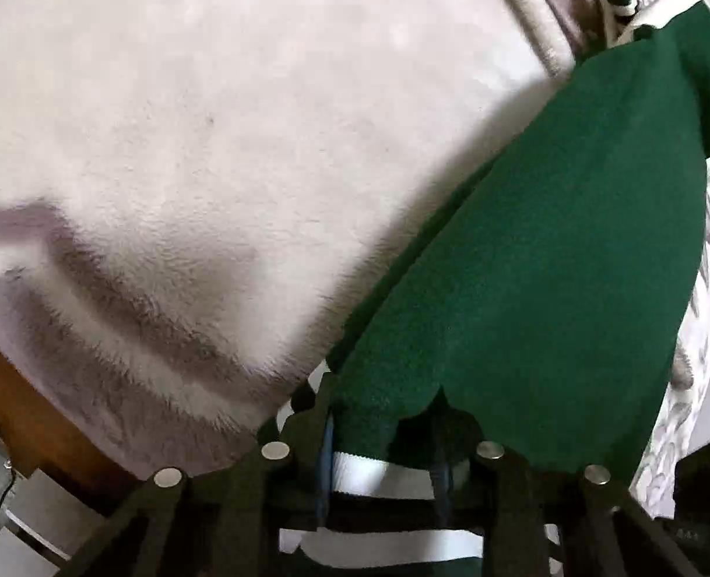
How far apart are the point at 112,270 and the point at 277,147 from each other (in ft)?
0.24

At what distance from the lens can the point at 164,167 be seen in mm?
108

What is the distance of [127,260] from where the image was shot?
10.6cm

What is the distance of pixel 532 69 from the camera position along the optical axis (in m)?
0.17

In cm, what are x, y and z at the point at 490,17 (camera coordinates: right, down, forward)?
(7.7, -16.0, 15.8)

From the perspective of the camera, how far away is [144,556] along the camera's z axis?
0.05 m

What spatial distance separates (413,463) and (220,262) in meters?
0.09

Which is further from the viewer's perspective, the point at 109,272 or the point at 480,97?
the point at 480,97

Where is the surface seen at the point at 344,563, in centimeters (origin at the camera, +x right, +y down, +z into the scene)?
(-0.4, 8.0, 8.3)

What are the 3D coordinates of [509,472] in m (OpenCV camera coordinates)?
(0.034, 0.041, 0.068)

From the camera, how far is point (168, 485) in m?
0.07

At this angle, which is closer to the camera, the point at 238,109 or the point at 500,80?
the point at 238,109

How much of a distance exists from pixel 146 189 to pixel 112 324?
0.157 ft

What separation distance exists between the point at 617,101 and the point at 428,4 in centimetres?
11.1

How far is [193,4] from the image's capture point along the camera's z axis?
105 millimetres

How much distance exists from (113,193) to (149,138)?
0.02 metres

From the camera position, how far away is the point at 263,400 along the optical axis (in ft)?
0.41

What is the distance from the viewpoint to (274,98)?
12.0cm

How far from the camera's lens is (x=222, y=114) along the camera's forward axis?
11.4cm

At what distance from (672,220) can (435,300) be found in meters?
0.23

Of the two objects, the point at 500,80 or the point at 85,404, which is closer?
the point at 85,404
